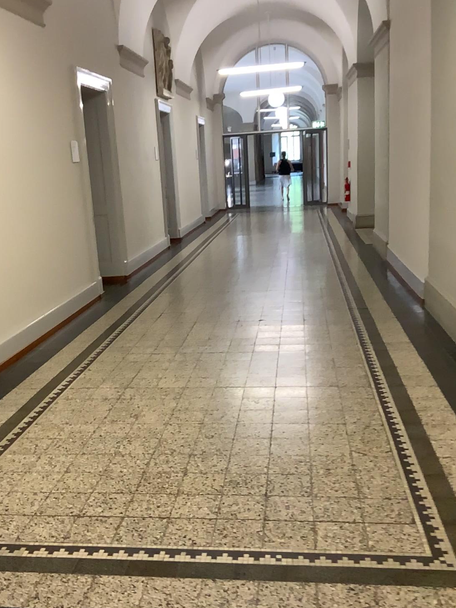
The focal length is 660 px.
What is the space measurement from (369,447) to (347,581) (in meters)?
1.11

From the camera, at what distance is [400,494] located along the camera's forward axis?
9.61 ft

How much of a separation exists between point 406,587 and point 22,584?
4.45ft

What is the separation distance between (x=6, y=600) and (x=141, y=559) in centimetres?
50

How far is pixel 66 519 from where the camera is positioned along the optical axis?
111 inches

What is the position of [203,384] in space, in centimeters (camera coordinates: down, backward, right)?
(54, -443, -16)

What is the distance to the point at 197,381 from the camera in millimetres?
4492

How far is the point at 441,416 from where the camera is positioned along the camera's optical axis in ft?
12.2

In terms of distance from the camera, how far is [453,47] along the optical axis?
4864 mm

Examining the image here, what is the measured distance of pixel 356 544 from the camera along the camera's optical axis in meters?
2.57

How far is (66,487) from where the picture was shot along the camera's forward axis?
310 cm

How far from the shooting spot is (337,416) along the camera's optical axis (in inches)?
150

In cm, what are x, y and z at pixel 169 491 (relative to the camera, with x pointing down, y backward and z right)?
(85, -303, -27)

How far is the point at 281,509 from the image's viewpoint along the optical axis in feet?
9.32

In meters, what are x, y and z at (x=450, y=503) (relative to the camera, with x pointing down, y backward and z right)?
(0.84, -2.83, 0.93)
